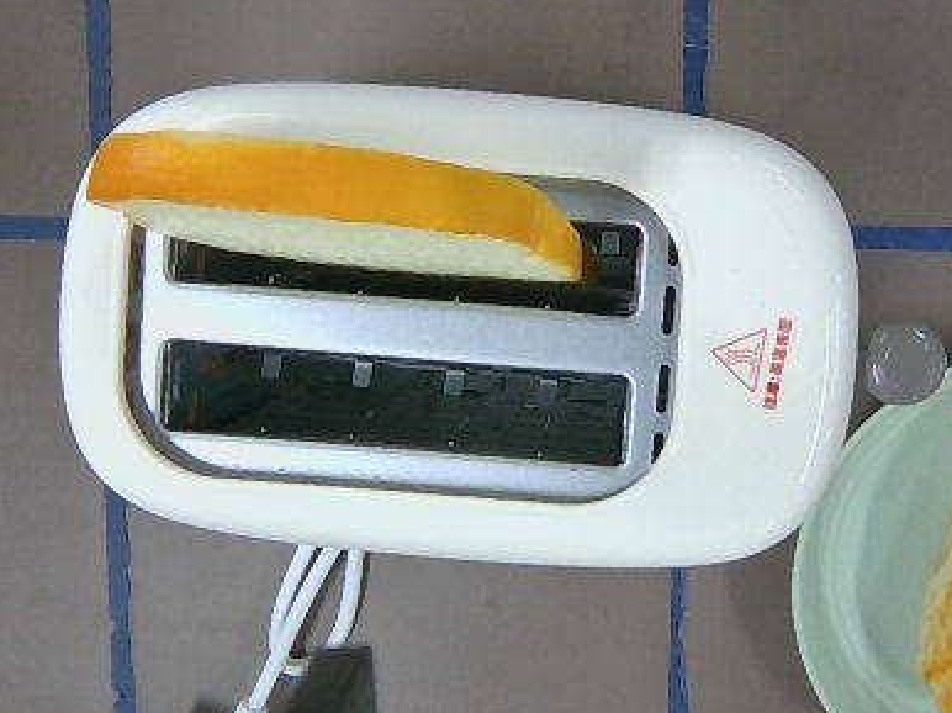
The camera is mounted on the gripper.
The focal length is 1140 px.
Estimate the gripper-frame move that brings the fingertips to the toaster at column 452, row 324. left by 0.062m, up by 0.024m, forward by 0.157m
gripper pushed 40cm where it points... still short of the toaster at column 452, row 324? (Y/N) N
